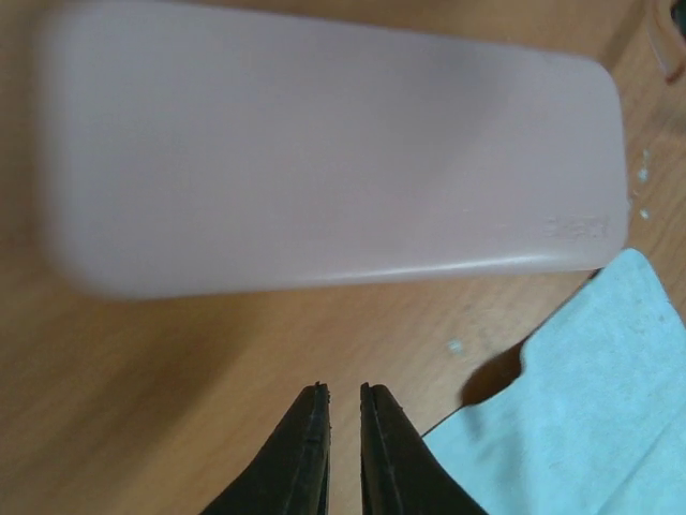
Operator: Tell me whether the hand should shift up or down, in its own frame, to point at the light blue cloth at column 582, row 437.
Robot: You'd move down.
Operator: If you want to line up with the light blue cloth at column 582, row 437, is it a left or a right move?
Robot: My answer: right.
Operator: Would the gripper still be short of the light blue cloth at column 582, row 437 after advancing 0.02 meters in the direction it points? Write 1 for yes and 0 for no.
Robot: 1
